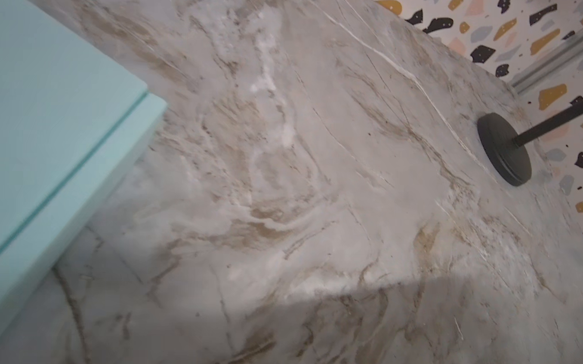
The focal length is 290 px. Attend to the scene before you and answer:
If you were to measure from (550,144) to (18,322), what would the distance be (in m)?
0.88

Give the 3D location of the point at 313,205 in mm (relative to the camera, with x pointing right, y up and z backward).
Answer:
(16, -17, -211)

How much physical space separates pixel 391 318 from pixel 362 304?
2.9 centimetres

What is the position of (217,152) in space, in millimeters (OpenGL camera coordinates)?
(-47, 16, -188)

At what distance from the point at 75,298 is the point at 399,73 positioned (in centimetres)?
38.2

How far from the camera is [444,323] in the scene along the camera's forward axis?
230 mm

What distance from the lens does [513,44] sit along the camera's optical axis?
0.61 meters

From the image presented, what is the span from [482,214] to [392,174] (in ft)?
0.51

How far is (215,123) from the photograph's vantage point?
19.7 centimetres

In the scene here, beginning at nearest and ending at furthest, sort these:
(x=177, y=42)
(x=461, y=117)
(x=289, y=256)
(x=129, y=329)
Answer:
1. (x=129, y=329)
2. (x=289, y=256)
3. (x=177, y=42)
4. (x=461, y=117)

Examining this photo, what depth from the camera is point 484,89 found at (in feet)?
1.77

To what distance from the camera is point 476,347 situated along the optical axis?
0.785 feet

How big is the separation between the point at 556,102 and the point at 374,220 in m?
0.69

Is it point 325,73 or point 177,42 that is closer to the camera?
point 177,42

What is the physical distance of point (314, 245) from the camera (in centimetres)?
19.5

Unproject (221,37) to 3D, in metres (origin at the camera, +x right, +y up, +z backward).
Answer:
(-0.053, 0.100, -0.235)

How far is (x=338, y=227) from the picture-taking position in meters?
0.21

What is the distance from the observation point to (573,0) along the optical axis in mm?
552

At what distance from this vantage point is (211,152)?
185 mm

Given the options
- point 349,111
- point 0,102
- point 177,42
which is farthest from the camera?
point 349,111

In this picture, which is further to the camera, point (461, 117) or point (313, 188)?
point (461, 117)

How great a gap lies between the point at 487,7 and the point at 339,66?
1.281ft

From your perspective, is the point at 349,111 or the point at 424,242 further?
the point at 349,111
